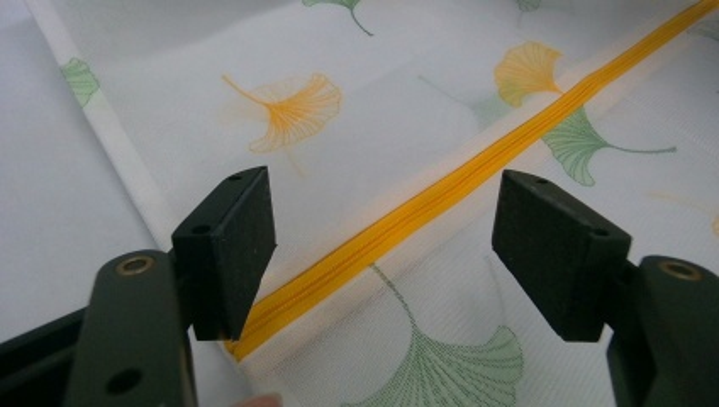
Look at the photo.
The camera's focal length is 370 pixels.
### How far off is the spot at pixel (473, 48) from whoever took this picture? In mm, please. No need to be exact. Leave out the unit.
205

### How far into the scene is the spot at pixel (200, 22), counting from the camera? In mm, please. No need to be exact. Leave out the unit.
206

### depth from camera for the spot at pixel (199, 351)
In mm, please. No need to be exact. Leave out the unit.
104

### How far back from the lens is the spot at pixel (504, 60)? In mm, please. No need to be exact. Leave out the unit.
200

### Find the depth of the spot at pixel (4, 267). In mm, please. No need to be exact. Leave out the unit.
126

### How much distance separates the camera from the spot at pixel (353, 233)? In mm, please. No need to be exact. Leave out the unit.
140

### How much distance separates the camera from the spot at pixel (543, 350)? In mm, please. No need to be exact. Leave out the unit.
121

